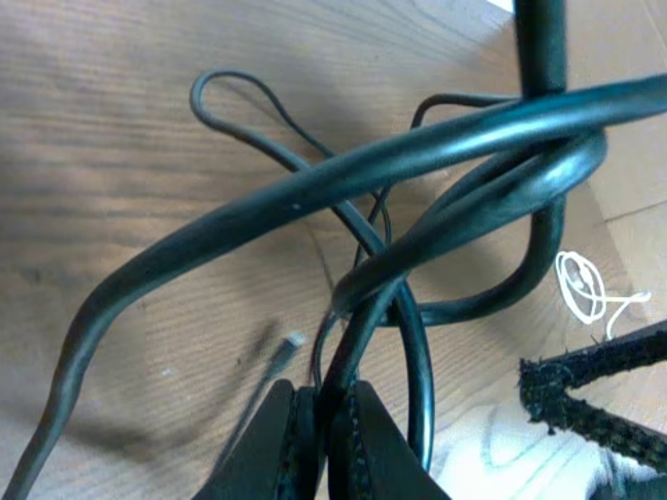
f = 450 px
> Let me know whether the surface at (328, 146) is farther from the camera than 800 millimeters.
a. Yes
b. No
b
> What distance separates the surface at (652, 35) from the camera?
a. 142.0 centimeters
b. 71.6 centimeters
b
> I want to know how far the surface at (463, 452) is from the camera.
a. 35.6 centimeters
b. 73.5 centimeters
a
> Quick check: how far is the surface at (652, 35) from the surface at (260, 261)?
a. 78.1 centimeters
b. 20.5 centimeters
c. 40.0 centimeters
a
